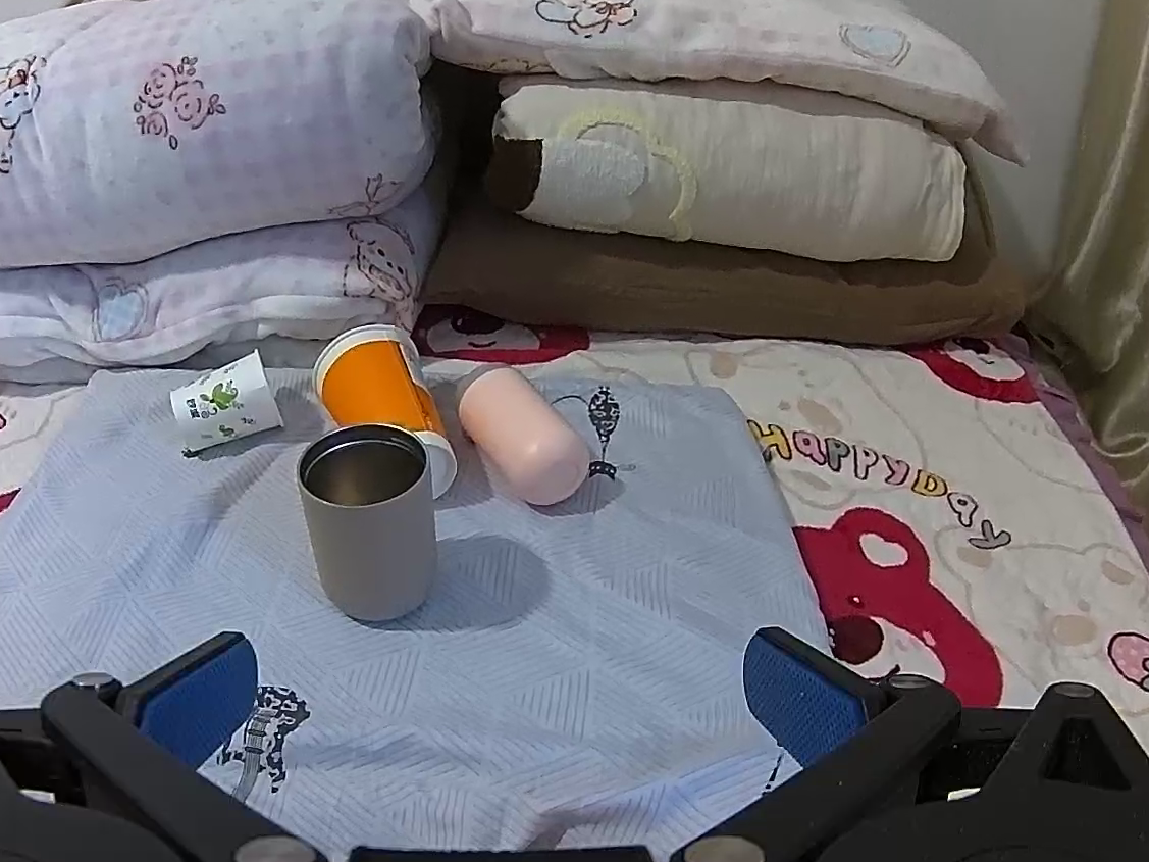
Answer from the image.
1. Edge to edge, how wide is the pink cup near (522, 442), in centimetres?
Approx. 6.4 centimetres
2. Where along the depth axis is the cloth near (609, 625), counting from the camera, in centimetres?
Approx. 45.6 centimetres
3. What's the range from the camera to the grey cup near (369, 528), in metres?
Approx. 0.404 metres
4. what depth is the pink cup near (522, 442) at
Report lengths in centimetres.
Approx. 52.2 centimetres
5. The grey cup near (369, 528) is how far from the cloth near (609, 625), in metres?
Approx. 0.160 metres
